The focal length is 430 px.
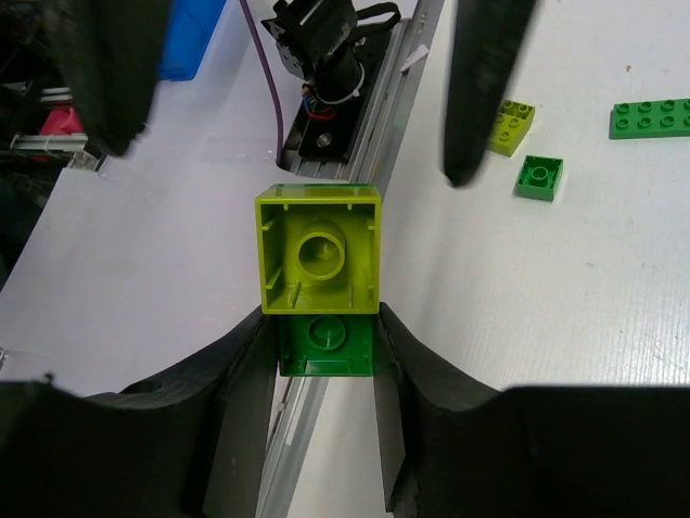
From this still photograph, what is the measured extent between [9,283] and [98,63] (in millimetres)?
849

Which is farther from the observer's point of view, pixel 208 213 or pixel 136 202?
pixel 136 202

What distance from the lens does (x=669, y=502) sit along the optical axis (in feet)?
0.094

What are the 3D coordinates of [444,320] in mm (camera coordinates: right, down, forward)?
(90, 56, 385)

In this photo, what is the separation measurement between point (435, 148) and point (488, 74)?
0.406m

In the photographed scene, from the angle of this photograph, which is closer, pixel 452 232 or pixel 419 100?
pixel 452 232

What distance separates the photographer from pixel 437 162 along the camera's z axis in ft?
1.473

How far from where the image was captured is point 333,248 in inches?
4.56

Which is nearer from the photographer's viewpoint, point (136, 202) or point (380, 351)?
point (380, 351)

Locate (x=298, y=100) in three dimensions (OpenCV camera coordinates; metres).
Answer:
(-0.062, -0.214, 0.576)

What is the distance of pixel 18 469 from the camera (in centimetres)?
3.4

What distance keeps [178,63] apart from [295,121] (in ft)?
0.915

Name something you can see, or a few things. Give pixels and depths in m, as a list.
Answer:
- yellow-green brick (319, 250): 0.116 m
- green brick (326, 348): 0.132 m

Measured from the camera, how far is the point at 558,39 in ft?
1.446

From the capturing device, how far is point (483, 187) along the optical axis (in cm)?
41.6

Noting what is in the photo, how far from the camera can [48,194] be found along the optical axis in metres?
0.869

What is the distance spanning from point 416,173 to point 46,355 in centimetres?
58.2

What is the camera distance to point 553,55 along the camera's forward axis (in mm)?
436
